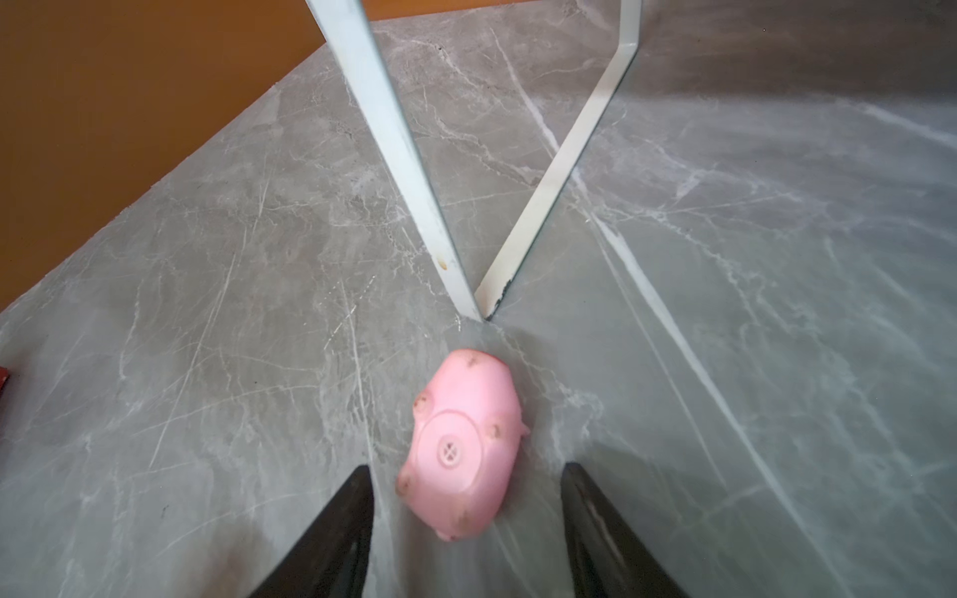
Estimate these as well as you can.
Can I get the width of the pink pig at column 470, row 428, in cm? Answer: 2.9 cm
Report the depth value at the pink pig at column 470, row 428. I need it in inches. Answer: 3.5 in
